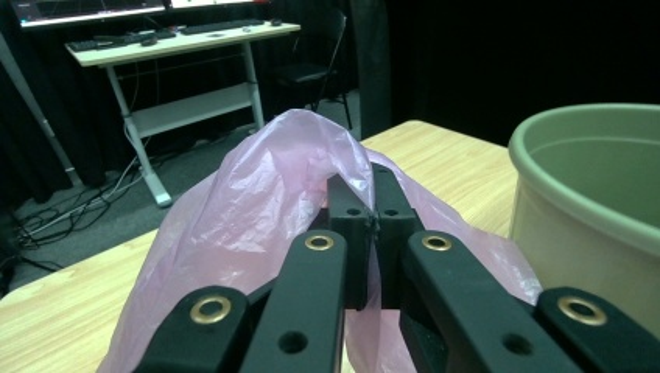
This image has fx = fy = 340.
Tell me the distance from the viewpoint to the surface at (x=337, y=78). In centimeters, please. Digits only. 221
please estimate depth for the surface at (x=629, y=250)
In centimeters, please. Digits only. 18
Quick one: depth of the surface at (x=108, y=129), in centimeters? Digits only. 188
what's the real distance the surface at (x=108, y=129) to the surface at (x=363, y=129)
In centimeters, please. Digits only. 142
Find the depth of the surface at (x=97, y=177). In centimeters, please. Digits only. 190
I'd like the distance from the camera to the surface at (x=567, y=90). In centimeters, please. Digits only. 104
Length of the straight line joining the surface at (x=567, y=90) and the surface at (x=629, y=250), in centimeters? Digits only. 109
